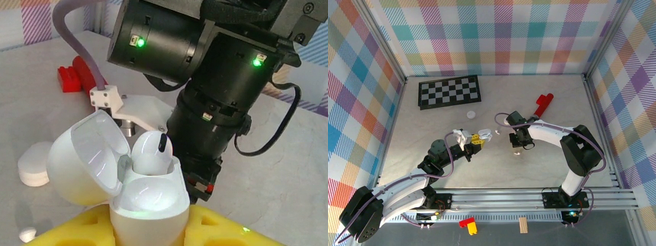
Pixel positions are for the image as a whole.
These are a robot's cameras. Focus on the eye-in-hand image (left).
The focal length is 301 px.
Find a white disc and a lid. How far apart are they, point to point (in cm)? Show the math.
White disc: at (33, 165), depth: about 33.3 cm
Lid: at (88, 157), depth: about 7.2 cm
Difference in the image plane: about 12.4 cm
Depth difference = 33.3 - 7.2 = 26.1 cm
Straight-line distance = sqrt(difference in the image plane^2 + depth difference^2) = sqrt(12.4^2 + 26.1^2) = 28.9 cm
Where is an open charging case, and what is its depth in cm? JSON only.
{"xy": [142, 212], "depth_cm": 7.1}
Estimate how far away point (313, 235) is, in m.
0.34
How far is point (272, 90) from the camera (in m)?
0.72
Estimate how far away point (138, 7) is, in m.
0.19
